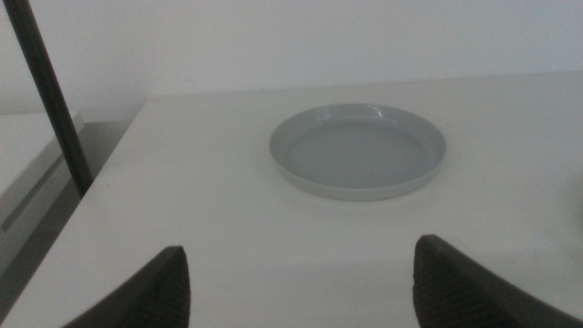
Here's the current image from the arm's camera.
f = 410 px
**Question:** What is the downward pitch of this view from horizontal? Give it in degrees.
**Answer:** Around 32 degrees.

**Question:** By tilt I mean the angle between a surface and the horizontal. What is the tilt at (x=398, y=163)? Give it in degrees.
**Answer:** Around 0 degrees.

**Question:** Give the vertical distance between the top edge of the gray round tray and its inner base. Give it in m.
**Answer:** Around 0.016 m.

